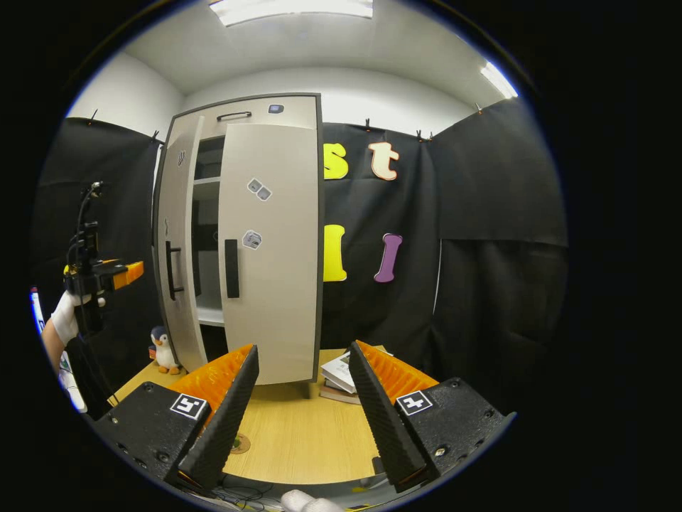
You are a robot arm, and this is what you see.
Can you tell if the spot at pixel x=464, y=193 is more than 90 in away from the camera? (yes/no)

No

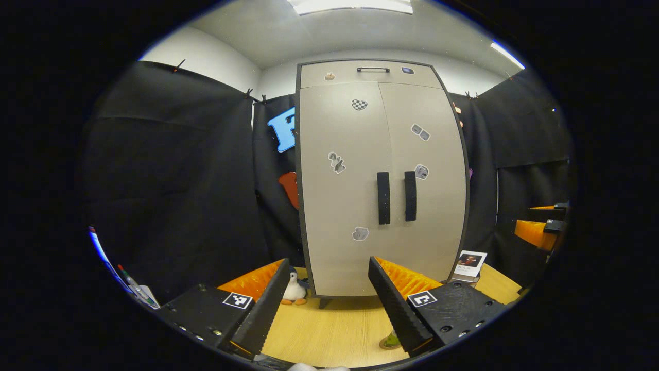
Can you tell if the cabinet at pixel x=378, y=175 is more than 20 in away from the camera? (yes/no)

No

